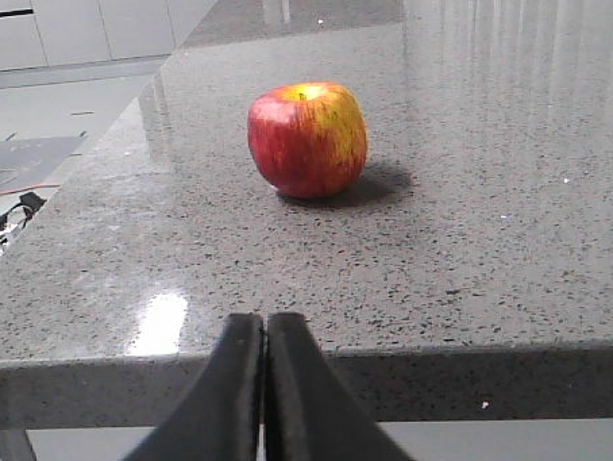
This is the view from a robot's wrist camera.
[INFO] which nearer the apple near (308, 139) or the spot at (153, 456): The spot at (153, 456).
[INFO] depth of the spot at (374, 166): 44 cm.
[INFO] front-most of the counter near (538, 258), the spot at (377, 110): The counter near (538, 258).
